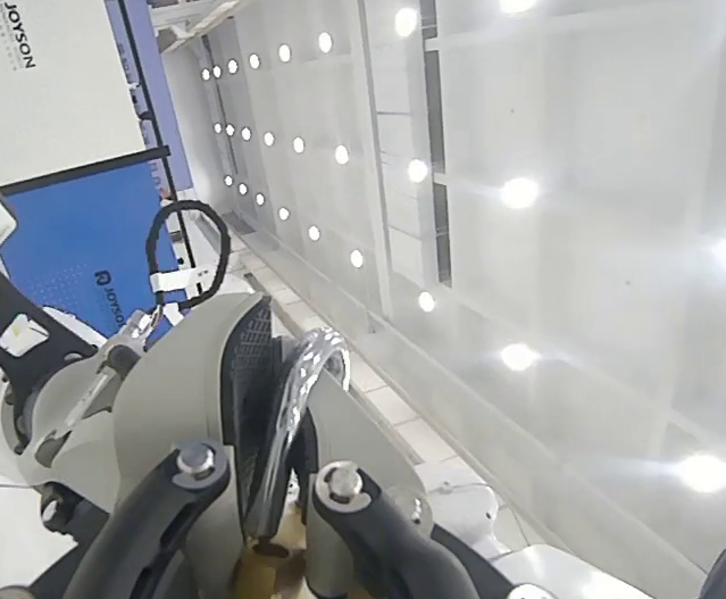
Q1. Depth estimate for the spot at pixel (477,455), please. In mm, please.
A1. About 10802 millimeters

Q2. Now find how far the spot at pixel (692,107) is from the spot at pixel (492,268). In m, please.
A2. About 3.842 meters

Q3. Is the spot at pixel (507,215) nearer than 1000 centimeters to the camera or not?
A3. Yes

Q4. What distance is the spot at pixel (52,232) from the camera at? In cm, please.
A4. About 269.9 centimeters

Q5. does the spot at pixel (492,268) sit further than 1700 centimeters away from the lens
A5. No

